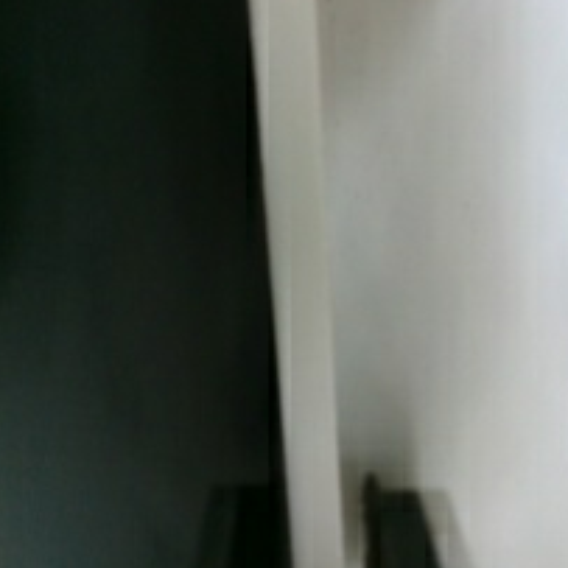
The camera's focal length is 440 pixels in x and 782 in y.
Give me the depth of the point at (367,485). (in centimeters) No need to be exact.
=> 8 centimeters or so.
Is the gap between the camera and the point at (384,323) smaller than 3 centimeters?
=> No
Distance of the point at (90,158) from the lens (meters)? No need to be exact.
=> I'd say 0.08 meters.
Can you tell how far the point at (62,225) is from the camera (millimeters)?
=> Around 84 millimeters.
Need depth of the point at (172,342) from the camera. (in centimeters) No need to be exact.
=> 9 centimeters, roughly.
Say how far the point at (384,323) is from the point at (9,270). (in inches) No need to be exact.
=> I get 3 inches.
